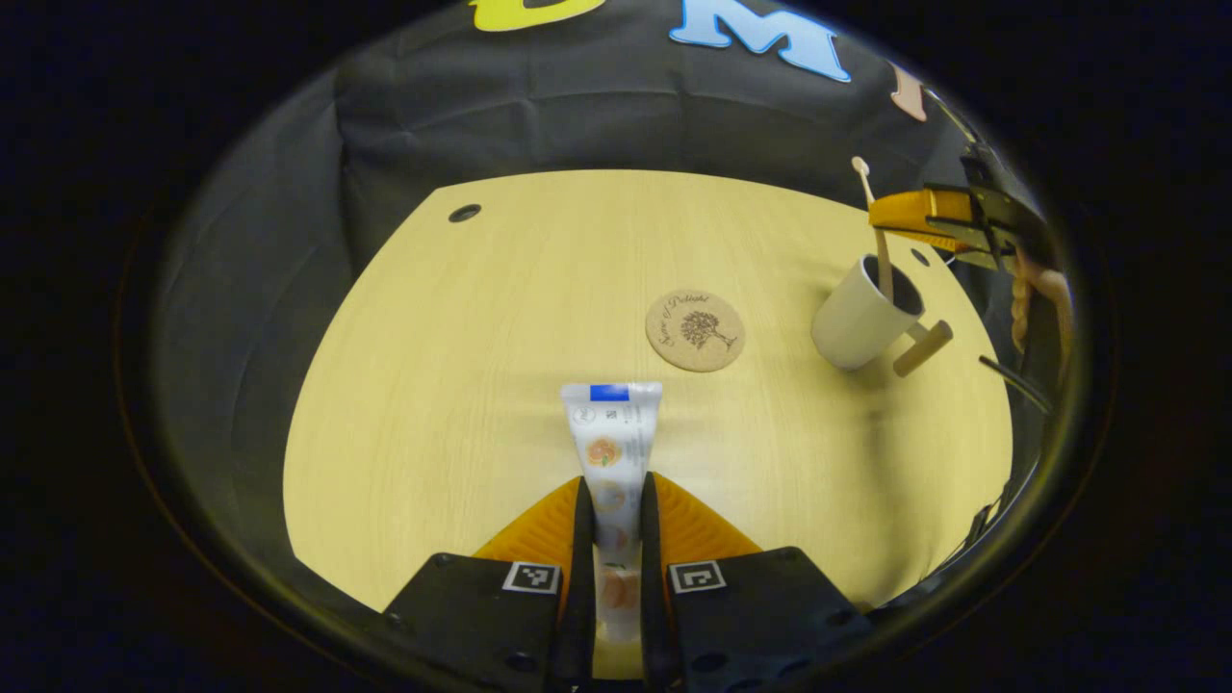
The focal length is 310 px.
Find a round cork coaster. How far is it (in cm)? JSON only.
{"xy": [695, 328], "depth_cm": 29.2}
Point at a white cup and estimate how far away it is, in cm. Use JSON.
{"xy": [861, 320], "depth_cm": 21.1}
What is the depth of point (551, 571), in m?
0.061
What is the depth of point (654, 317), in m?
0.301
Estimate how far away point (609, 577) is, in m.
0.104
